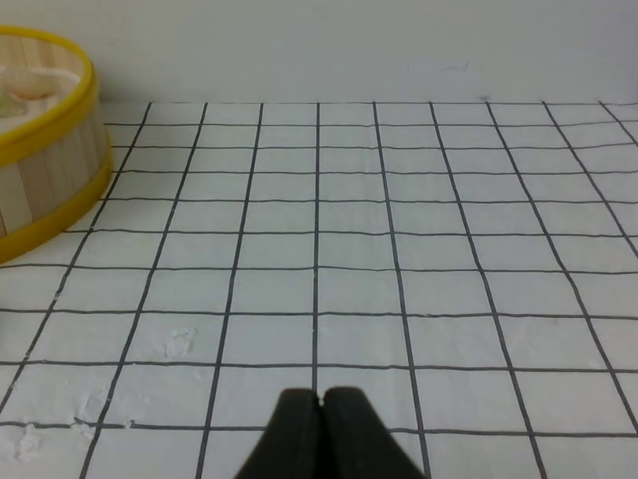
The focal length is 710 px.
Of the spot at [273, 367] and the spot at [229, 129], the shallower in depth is the spot at [273, 367].
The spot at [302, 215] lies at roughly 463 millimeters from the camera.
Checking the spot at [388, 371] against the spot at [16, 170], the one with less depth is the spot at [388, 371].
